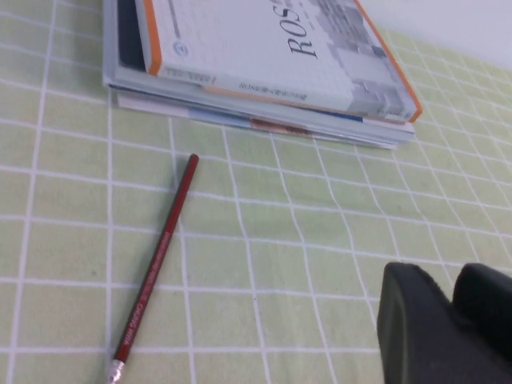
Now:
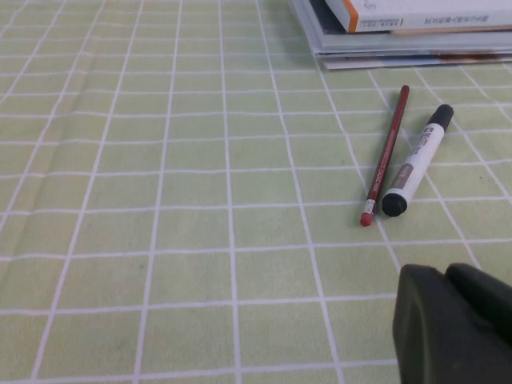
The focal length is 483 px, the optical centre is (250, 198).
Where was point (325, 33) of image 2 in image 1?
[120, 64]
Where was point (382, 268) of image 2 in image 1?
out of view
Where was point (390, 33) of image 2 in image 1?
[200, 87]
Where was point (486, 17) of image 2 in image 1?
[305, 96]
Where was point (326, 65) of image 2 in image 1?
[120, 99]
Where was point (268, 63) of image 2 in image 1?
[43, 73]
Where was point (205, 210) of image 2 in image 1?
out of view
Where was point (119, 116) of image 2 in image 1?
out of view
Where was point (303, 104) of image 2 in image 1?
[70, 160]
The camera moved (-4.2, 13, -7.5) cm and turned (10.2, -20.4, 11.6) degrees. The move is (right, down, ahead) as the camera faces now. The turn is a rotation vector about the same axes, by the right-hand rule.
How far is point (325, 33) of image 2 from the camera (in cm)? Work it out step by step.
Same point in image 1: (120, 64)
Lens distortion: small
Without the rotation = (120, 64) rotated by (-10.2, 20.4, -11.6) degrees = (281, 166)
Shift in y = 166 - 33 = 133 px
Pixels from centre = 166 - 198 = -32 px
Depth = (focal length * move down - pixels from centre * move ahead) / shift = (483 * 13 - (-32) * (-7.5)) / 133 = (6279 - 240) / 133 = 6039 / 133 = 45.4 cm
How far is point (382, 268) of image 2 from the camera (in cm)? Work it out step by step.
Same point in image 1: out of view, so can't triangulate
Depth ≈ 28.2 cm
